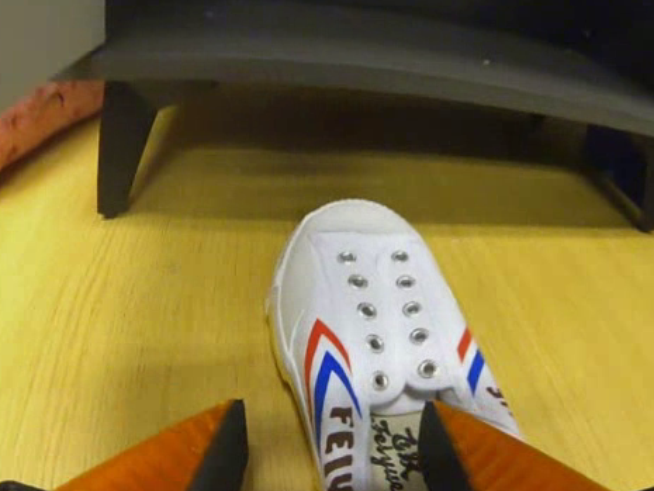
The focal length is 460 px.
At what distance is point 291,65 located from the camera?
0.638ft

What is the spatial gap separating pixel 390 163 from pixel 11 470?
351 mm

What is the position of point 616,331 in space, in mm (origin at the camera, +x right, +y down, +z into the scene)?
(188, 66, 244)

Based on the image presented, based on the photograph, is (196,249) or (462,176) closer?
(196,249)

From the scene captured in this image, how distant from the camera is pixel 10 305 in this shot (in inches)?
8.00

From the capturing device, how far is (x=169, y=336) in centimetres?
20.9

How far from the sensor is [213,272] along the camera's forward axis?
24.7 cm

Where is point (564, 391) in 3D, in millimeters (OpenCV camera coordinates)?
(127, 92, 207)

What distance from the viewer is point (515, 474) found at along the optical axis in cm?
9.5

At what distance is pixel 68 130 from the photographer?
0.35 m

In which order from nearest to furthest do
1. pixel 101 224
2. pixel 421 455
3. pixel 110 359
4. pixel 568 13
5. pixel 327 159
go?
pixel 421 455 < pixel 110 359 < pixel 101 224 < pixel 327 159 < pixel 568 13

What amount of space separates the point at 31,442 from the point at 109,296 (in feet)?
0.33

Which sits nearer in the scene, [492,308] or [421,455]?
[421,455]

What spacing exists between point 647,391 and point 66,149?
1.539 feet

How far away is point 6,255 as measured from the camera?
0.23 m

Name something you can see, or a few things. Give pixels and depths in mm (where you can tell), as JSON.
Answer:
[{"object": "shoe cabinet", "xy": [409, 65], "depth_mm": 210}, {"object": "white sneaker", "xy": [374, 374]}, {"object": "wooden floor", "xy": [30, 346], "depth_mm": 188}]

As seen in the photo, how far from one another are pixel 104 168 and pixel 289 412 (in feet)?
0.61

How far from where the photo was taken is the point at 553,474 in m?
0.09
